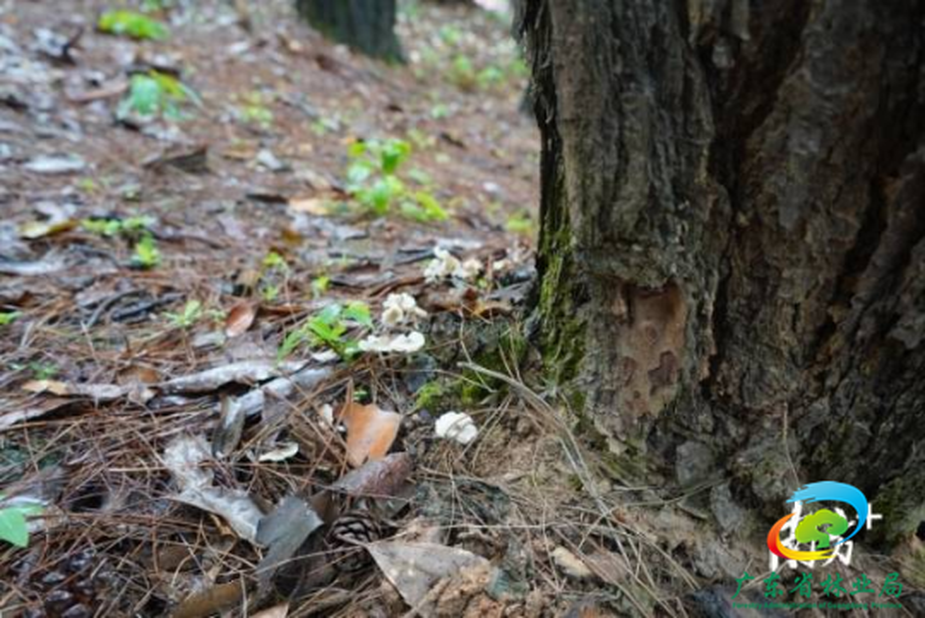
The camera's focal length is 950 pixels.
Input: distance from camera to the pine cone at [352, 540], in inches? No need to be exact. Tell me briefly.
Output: The pine cone at [352, 540] is at a depth of 22 inches.
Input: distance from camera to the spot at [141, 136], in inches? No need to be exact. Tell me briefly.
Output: The spot at [141, 136] is at a depth of 43 inches.
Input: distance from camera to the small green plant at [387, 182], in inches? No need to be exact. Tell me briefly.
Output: The small green plant at [387, 182] is at a depth of 40 inches.
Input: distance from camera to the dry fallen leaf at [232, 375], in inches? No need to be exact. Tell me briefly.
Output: The dry fallen leaf at [232, 375] is at a depth of 26 inches.
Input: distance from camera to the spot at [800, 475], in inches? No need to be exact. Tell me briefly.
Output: The spot at [800, 475] is at a depth of 22 inches.
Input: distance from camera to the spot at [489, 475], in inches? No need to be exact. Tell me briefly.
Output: The spot at [489, 475] is at a depth of 23 inches.
